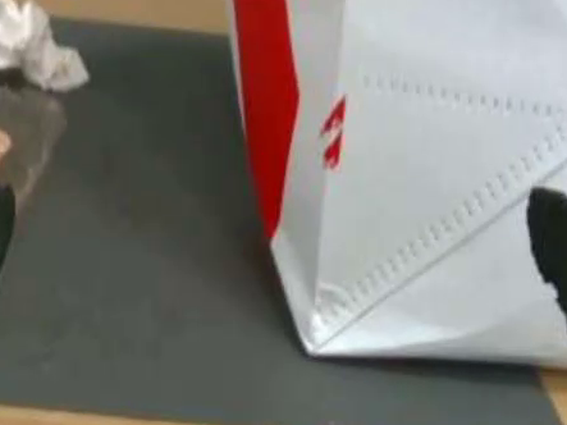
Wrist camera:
The surface at (178, 228) and the surface at (346, 191) differ in depth, and the closer of them is the surface at (346, 191).
The image puts the surface at (553, 371) at a depth of 32.5cm.
Of the surface at (47, 288) and the surface at (479, 170), the one nearer the lens is the surface at (479, 170).
The image puts the surface at (204, 247) at a depth of 35.0cm.
Seen from the camera, the surface at (297, 55) lies at a depth of 26.4cm.
